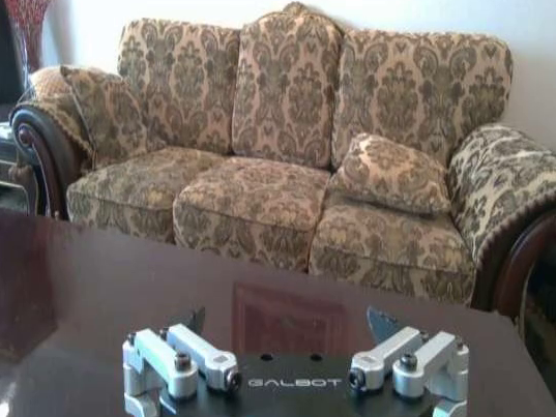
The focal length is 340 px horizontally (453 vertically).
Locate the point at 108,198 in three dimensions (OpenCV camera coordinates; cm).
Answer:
(-70.5, -3.3, 136.1)

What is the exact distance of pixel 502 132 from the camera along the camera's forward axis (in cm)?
141.1

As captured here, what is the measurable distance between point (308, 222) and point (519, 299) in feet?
2.304

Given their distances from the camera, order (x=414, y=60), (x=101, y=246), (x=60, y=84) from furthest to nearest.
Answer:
1. (x=60, y=84)
2. (x=414, y=60)
3. (x=101, y=246)

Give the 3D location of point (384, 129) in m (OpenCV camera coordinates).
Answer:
(0.506, -0.282, 1.616)

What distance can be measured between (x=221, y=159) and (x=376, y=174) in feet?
2.662

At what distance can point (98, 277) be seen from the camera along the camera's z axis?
2.485ft

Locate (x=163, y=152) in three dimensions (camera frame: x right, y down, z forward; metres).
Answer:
(-0.606, -0.221, 1.739)

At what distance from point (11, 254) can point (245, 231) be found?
0.688m

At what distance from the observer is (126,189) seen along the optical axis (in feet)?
4.478

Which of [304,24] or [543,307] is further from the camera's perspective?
[304,24]

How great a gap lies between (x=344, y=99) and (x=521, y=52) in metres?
0.930

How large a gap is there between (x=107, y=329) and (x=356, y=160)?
1.034 m

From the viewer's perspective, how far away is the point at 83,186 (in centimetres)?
139.9

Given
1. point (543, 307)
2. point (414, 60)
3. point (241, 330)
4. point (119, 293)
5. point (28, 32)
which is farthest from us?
point (28, 32)

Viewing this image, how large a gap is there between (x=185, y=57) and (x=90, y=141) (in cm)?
61.6

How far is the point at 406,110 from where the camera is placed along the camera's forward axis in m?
1.587

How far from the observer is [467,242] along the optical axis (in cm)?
115.2

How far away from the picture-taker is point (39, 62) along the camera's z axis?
2250mm

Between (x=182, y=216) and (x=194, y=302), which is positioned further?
(x=182, y=216)

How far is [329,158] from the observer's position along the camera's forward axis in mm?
1722

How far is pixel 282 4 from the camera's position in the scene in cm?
193.4

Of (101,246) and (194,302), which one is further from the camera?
(101,246)
